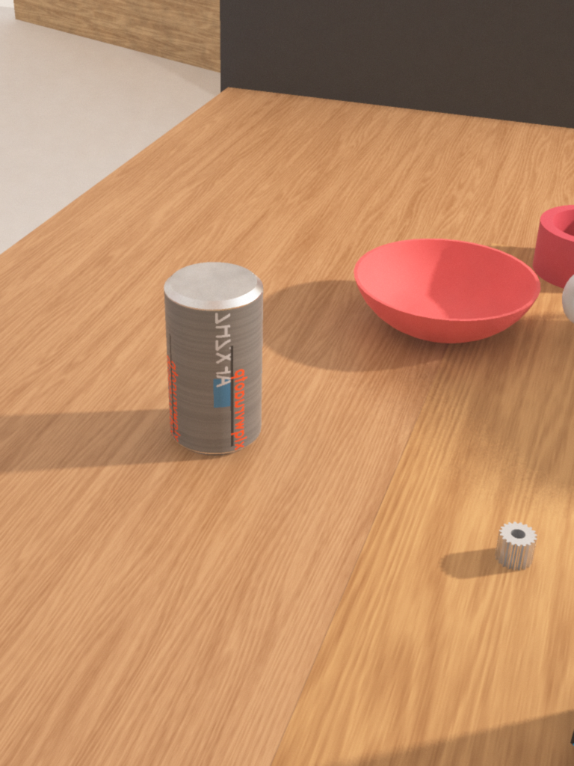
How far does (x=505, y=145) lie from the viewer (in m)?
1.297

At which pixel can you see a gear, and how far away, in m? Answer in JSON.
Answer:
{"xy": [516, 546], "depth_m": 0.614}

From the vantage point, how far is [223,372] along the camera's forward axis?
67.6cm

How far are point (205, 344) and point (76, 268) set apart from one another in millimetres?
343

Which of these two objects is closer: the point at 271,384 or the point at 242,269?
the point at 242,269

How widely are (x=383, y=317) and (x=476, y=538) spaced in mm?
251

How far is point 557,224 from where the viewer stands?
992mm

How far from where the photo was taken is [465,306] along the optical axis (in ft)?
2.981

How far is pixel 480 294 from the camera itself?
0.915m

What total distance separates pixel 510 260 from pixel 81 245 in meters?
0.416

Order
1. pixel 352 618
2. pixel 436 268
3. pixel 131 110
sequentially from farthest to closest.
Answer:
pixel 131 110 > pixel 436 268 > pixel 352 618

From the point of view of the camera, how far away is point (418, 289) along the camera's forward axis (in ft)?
3.034

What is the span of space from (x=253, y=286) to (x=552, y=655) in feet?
0.964

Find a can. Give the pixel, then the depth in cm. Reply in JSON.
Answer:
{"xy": [214, 357], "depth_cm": 66.9}

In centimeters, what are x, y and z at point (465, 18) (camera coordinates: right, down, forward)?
(23.4, -47.8, 133.6)

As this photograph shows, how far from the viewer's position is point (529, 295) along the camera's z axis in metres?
0.866

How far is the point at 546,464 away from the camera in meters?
0.717

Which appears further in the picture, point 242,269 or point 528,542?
point 242,269

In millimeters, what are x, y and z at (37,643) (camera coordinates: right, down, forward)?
(-138, 144, 563)
